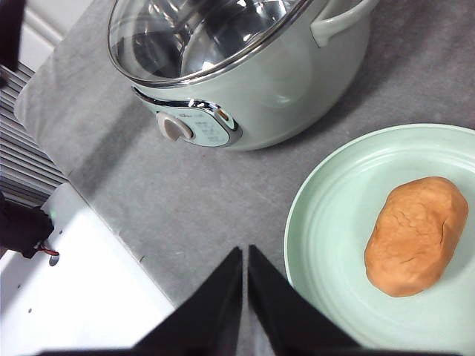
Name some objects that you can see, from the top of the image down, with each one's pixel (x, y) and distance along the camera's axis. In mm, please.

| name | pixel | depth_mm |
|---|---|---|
| light green plate | [332, 217] | 303 |
| orange clay lump | [417, 232] | 222 |

